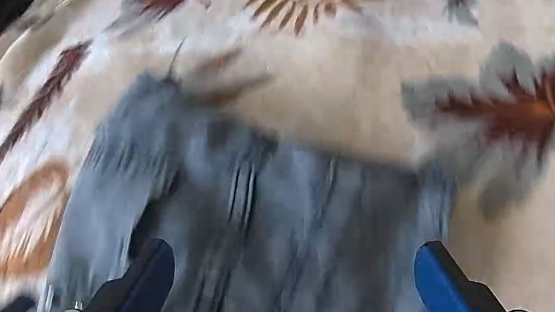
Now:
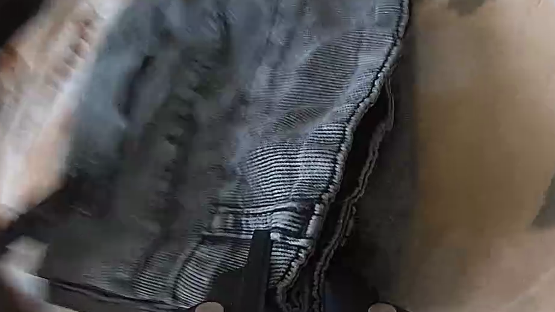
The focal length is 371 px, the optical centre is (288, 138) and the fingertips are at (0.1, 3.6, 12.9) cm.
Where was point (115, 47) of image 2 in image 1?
[116, 155]
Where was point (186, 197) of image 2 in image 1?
out of view
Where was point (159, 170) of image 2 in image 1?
out of view
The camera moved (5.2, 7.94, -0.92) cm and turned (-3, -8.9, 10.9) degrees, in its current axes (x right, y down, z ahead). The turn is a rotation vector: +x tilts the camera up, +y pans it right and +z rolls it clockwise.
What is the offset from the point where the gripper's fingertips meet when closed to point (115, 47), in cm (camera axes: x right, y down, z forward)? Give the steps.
Same point in image 1: (116, 155)
Lens distortion: too large to triangulate
Depth by eye ≈ 21.0 cm
Right of the camera ≈ -10.9 cm
Down from the camera ≈ -5.7 cm
Offset = (right, down, depth) − fingertips = (-10.9, -5.7, 21.0) − (0.1, 3.6, 12.9) = (-11.0, -9.3, 8.1) cm
Would the fingertips close on that exact spot? no
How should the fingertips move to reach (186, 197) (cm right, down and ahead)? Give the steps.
Same point in image 1: out of view, so can't triangulate
Depth by eye ≈ 14.6 cm
Right of the camera = (x − centre x) × depth ÷ focal length = (186 − 288) × 14.6 ÷ 371 = -4.0 cm
Down from the camera = (y − centre y) × depth ÷ focal length = (197 − 138) × 14.6 ÷ 371 = 2.3 cm
Offset = (right, down, depth) − fingertips = (-4.0, 2.3, 14.6) − (0.1, 3.6, 12.9) = (-4.1, -1.3, 1.7) cm
Would the fingertips close on that exact spot? no
